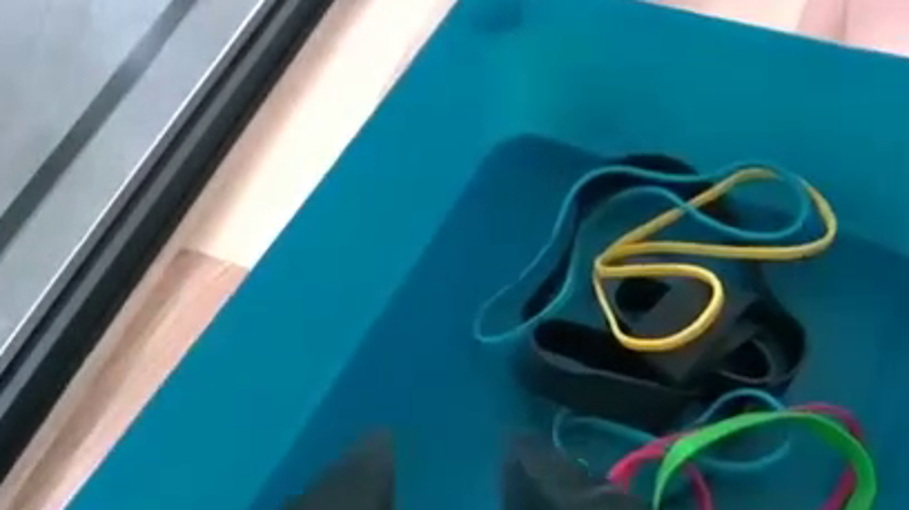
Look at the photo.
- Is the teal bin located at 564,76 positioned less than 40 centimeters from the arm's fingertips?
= Yes.
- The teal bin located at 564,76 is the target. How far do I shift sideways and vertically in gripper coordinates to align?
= Right 5.9 centimeters; up 5.3 centimeters.
